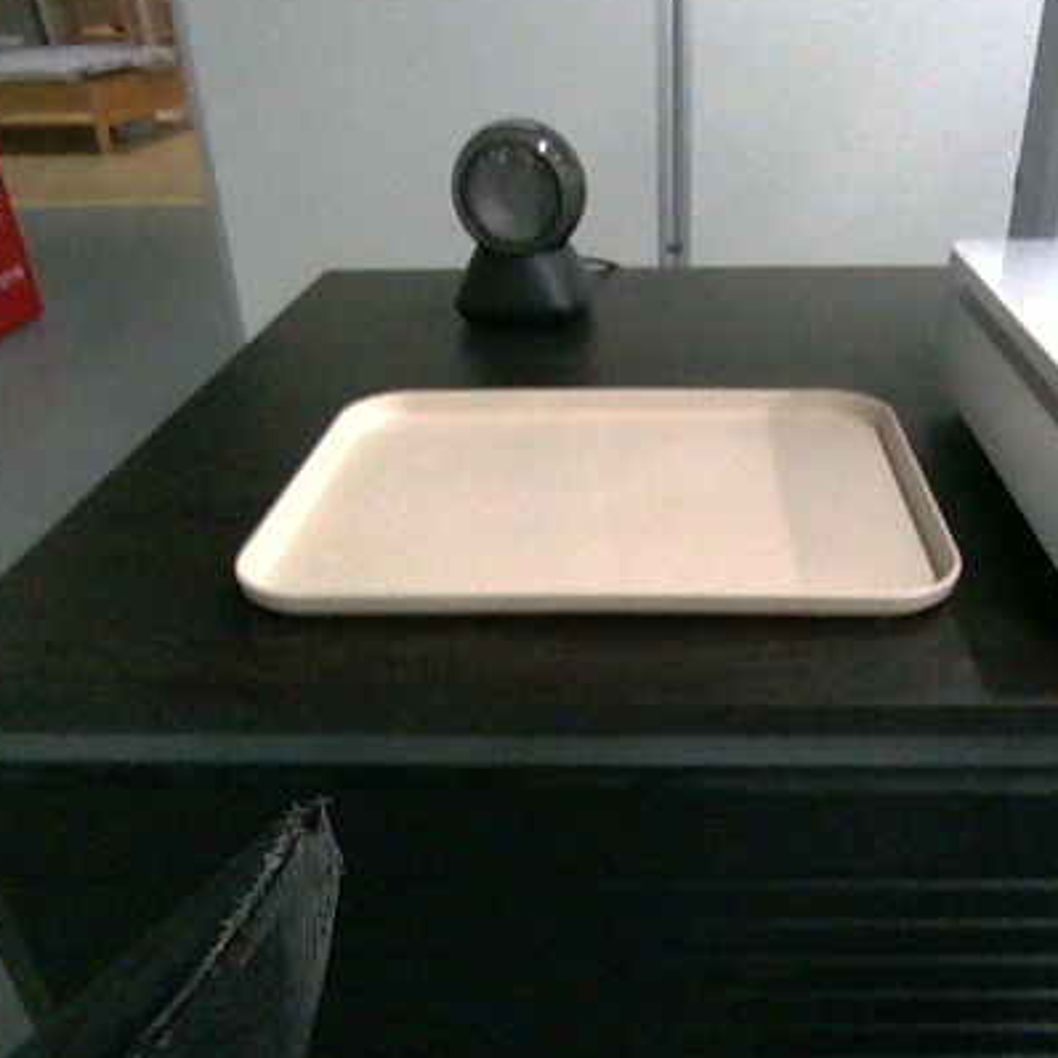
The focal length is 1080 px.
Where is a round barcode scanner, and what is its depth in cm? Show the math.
Location: (519, 182)
Opposite edges: (519, 118), (524, 325)
Size in pixels = √((524 - 519)² + (325 - 118)²) = 207 px
True size ≈ 13.3 cm
Distance from the camera = focal length · true size / size in pixels = 1080 · 13.3 / 207 = 69.4 cm
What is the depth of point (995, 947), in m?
0.42
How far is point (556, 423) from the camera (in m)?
0.60
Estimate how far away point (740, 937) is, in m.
0.42
